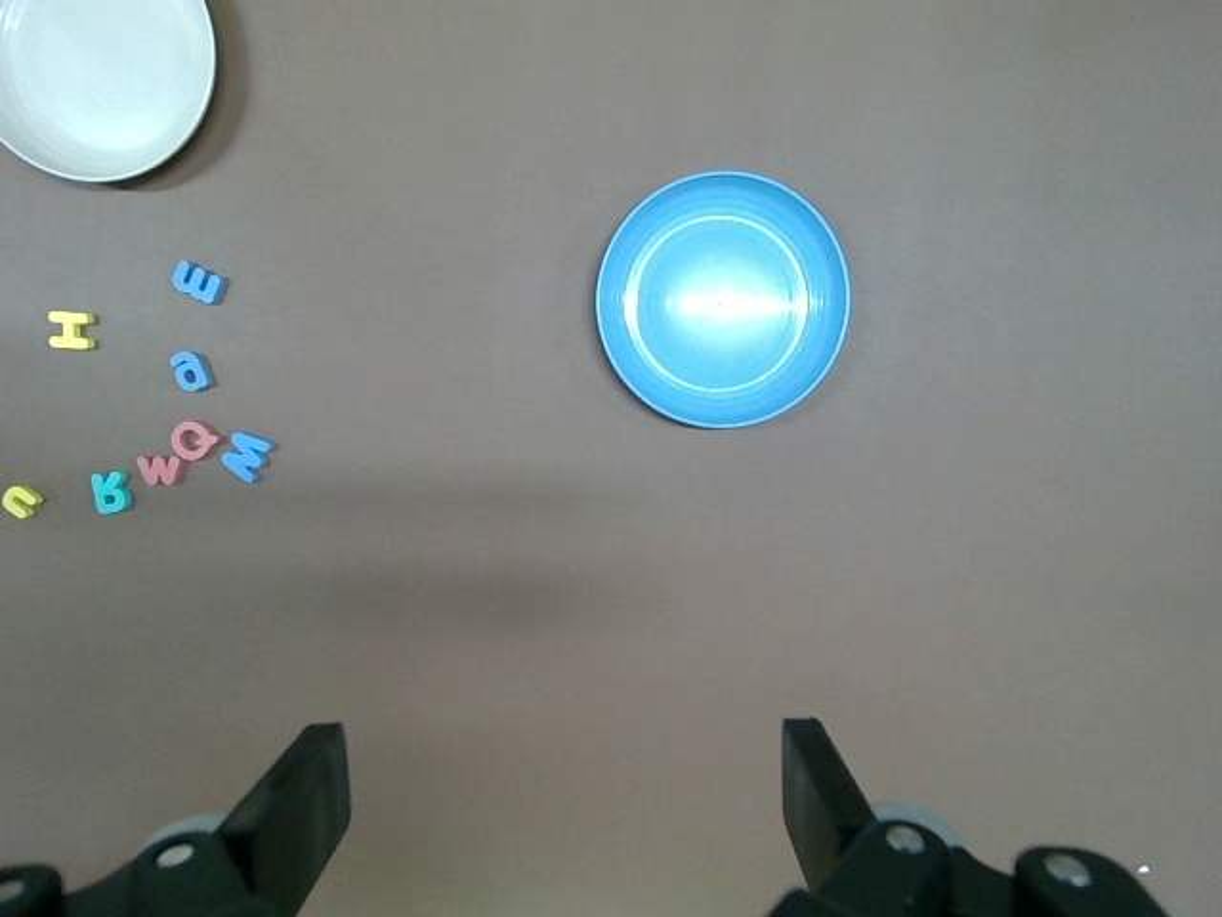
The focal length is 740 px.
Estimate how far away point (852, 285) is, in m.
0.596
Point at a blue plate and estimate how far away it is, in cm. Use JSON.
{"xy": [722, 277], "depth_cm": 59.2}
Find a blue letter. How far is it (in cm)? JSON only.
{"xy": [249, 459], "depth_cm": 61.2}
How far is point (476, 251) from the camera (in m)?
0.596
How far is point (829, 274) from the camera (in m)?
0.582
